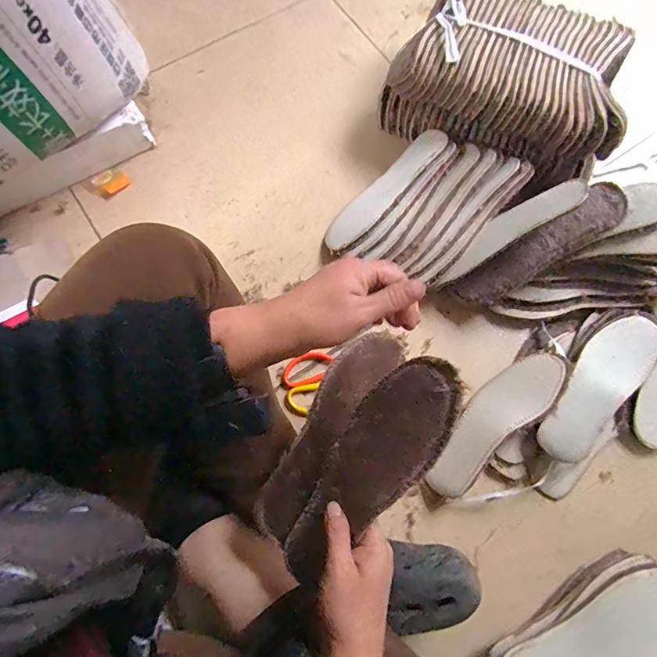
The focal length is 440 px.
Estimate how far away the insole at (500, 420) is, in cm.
60.1
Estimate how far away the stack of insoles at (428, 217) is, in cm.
68.1
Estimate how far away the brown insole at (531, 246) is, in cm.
60.4
